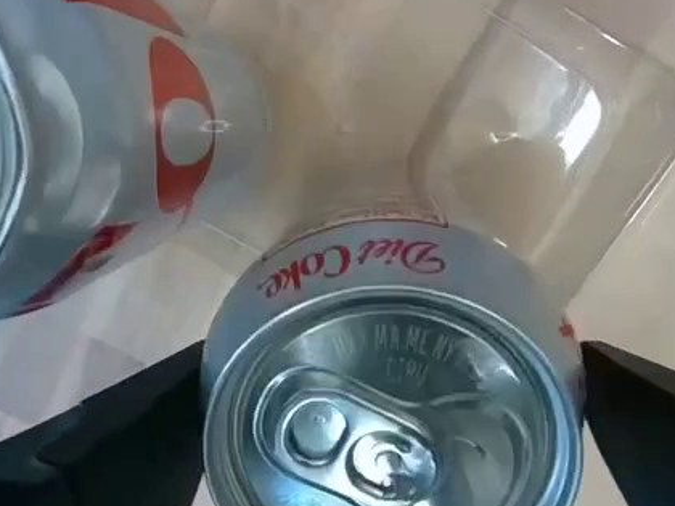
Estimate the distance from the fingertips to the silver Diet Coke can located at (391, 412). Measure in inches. 1.3 inches from the fingertips.
